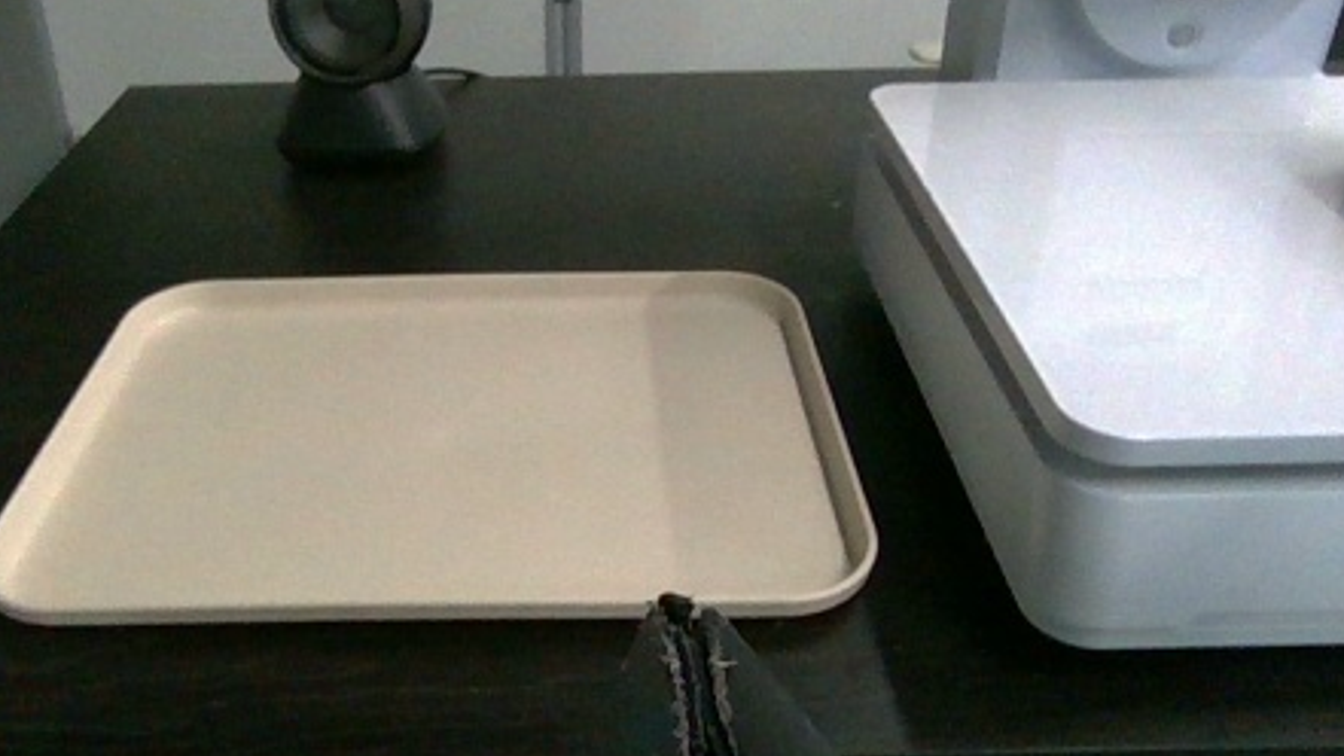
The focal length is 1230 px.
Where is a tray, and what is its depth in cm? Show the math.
Location: (370, 446)
Opposite edges: (42, 453), (843, 442)
Apparent size = √((843 - 42)² + (453 - 442)²) = 801 px
Real size ≈ 30.1 cm
Distance from the camera = focal length · real size / apparent size = 1230 · 30.1 / 801 = 46.2 cm
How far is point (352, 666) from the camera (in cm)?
38.7
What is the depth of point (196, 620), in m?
0.40
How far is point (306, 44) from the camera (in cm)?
69.8
